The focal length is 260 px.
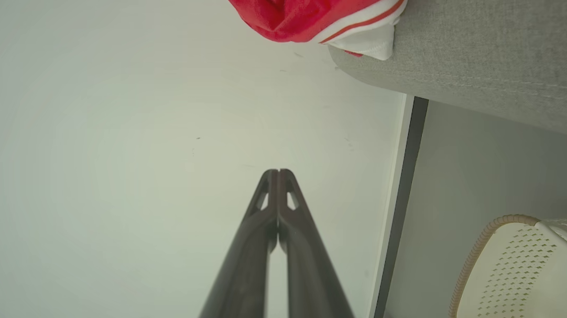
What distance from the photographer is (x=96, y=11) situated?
0.509 m

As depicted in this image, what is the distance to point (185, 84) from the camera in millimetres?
584

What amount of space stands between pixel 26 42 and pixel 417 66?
71.8 centimetres

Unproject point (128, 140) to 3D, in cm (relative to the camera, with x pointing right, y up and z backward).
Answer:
(-37.4, 4.4, -61.7)

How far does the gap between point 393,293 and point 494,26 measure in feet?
3.338

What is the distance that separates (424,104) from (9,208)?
43.63 inches

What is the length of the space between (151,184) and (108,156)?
0.391 ft

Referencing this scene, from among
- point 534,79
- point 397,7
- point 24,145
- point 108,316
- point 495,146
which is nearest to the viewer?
point 534,79

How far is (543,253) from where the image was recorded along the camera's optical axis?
375mm

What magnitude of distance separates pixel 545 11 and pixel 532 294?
0.540m

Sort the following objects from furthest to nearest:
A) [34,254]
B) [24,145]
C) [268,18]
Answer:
[34,254]
[24,145]
[268,18]

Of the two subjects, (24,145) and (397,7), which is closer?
(397,7)

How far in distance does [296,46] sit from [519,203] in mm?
545

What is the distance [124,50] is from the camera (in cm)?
54.3

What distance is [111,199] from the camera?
26.40 inches

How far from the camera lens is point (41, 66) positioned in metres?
0.529

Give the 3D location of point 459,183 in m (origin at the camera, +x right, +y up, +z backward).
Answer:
(0.420, -0.057, -0.601)

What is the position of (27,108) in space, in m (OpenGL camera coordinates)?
(-0.566, 0.113, -0.554)

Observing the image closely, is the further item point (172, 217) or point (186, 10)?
point (172, 217)

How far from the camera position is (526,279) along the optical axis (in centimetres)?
40.7

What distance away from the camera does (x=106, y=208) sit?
678mm

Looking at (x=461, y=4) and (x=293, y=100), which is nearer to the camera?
(x=461, y=4)

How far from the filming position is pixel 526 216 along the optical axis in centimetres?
31.2
